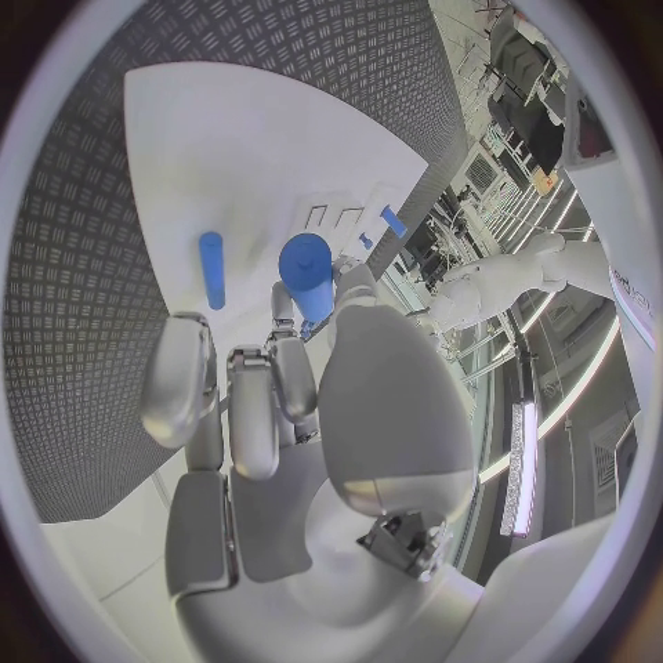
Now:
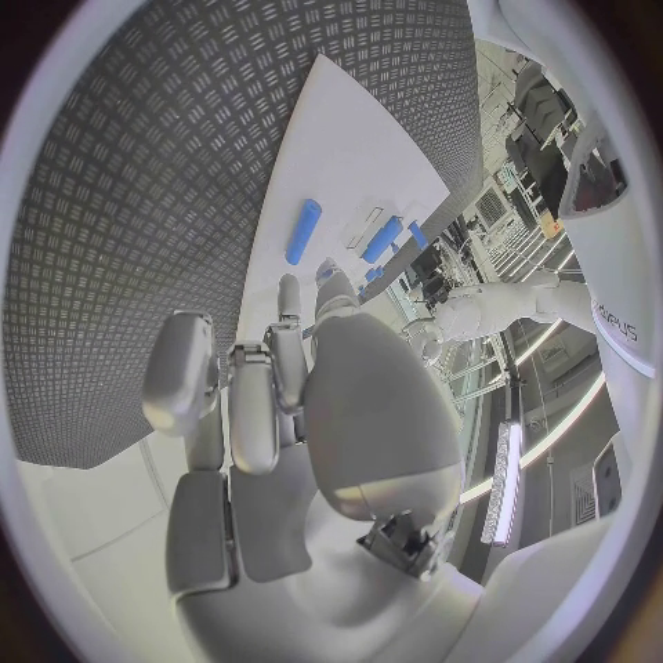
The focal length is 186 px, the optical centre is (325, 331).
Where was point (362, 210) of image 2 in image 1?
[300, 215]
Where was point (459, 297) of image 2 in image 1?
[455, 280]
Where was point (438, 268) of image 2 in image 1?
[434, 246]
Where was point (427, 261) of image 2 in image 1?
[421, 241]
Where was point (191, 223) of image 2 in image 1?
[92, 314]
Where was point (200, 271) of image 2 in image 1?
[126, 345]
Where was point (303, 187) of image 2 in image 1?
[191, 226]
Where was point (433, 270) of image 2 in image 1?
[428, 248]
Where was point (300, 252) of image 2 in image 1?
[218, 297]
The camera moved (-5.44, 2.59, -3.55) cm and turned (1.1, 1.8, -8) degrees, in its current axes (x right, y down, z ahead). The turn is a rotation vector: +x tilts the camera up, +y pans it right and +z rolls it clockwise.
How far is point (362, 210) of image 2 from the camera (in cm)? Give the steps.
Match in image 1: (300, 215)
Lens distortion: too large to triangulate
Depth: about 18.2 cm
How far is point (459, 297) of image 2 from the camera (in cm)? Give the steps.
Match in image 1: (455, 280)
Lens distortion: too large to triangulate
Depth: about 38.7 cm
